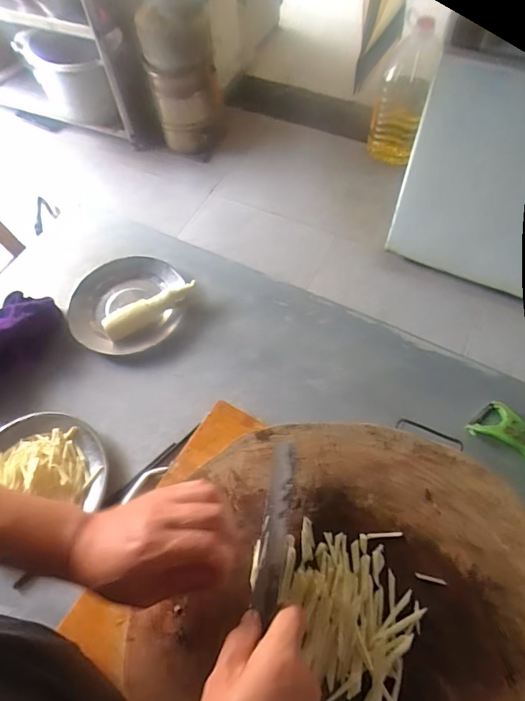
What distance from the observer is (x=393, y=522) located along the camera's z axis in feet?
1.392

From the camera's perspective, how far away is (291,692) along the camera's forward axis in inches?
10.49

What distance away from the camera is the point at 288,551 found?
16.15 inches

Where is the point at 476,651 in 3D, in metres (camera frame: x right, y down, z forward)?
(0.185, 0.261, 0.371)

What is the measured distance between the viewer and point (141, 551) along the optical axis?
0.316 metres

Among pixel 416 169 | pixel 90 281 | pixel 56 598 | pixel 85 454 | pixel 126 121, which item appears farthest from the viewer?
pixel 126 121

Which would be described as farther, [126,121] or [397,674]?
[126,121]

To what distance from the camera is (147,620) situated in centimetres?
40.1

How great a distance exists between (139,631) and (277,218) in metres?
1.463

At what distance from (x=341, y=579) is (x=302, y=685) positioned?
0.435 ft

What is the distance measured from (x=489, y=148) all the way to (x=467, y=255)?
1.171 feet

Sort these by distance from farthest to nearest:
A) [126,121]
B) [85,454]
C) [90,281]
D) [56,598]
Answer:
1. [126,121]
2. [90,281]
3. [85,454]
4. [56,598]

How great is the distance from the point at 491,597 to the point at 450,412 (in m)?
0.242

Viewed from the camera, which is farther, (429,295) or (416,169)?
(429,295)

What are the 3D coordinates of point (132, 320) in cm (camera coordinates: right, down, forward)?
(-19.8, -4.6, 65.5)

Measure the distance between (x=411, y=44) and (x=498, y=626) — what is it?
163.2 cm

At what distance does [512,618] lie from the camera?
38.1cm

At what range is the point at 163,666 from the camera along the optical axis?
38.1 centimetres

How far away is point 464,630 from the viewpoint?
0.379 metres

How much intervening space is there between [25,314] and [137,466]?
0.276 meters

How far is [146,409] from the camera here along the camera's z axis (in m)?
0.614

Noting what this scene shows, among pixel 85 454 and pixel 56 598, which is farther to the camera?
pixel 85 454

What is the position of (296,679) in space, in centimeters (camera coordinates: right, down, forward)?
(2.2, 20.8, 27.1)
